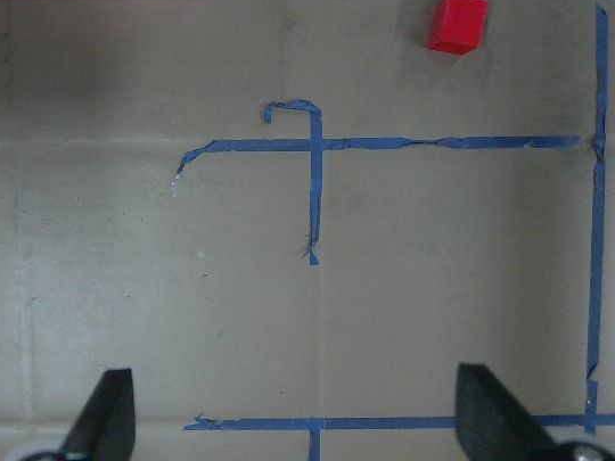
[request] In gripper-forward terms, how far away is the red block from the tips?
[reply] Around 267 millimetres
[request] How far apart sideways are the gripper tips and the red block, and in what direction?
[reply] Right: 145 millimetres
